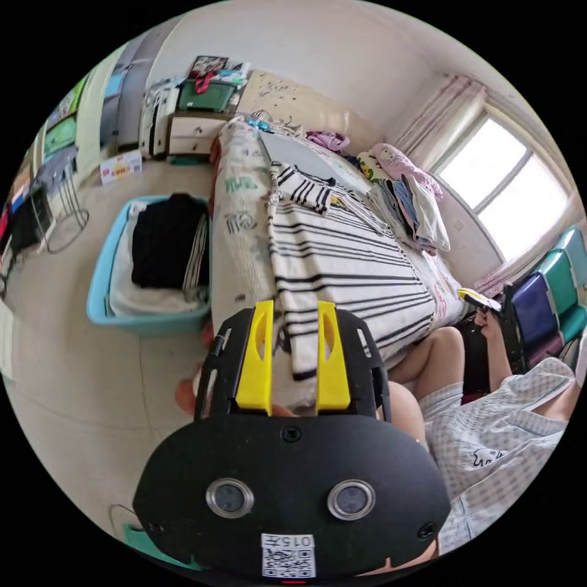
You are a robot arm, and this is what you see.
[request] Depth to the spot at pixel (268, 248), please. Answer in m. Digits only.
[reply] 0.329
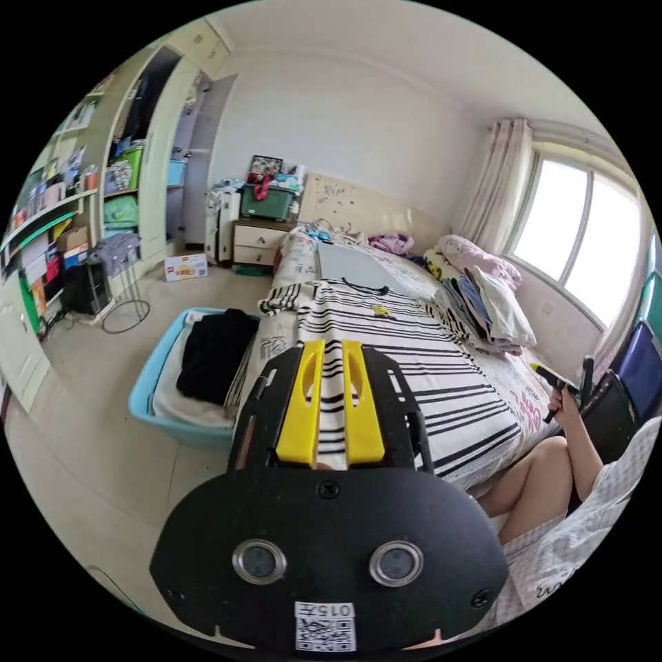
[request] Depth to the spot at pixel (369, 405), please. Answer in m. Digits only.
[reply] 0.078
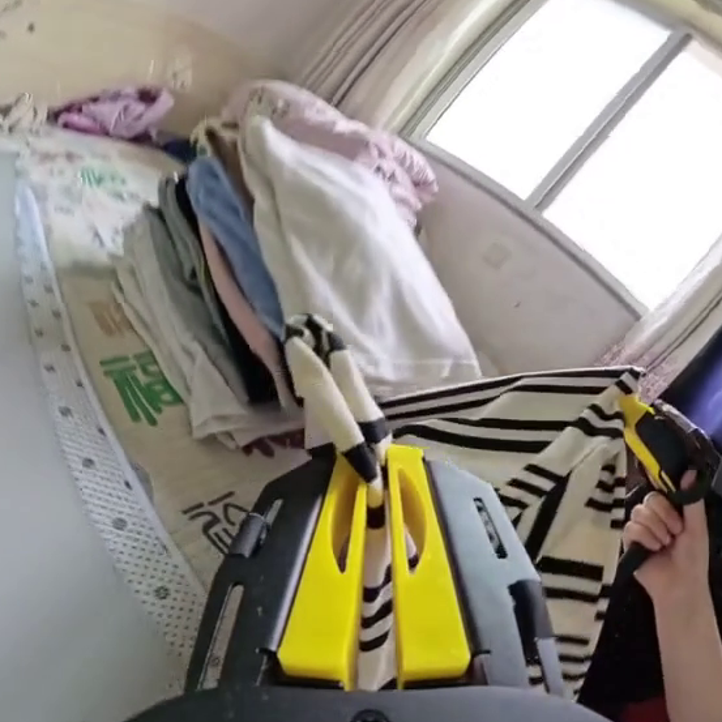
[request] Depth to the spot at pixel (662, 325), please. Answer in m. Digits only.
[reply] 1.033
